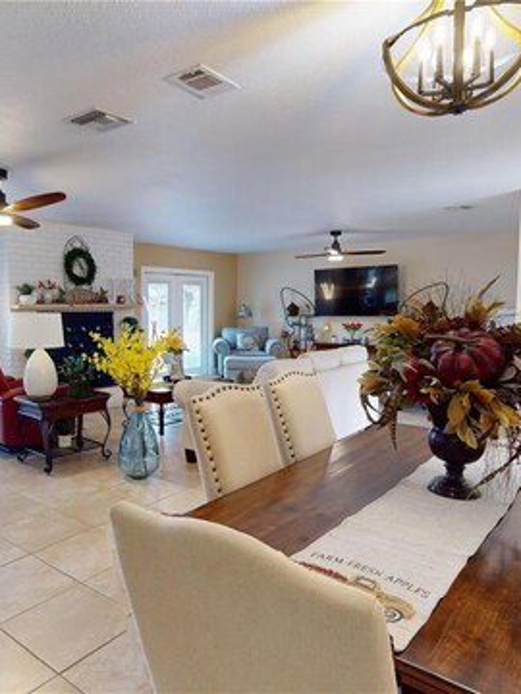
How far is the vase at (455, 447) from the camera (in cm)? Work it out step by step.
Edges: (444, 406), (444, 497)
Actual size ≈ 27.8 cm
Apparent size = 497 - 406 = 91 px
Focal length ≈ 530 px
Depth = focal length × actual size / apparent size = 530 × 27.8 / 91 = 161.9 cm
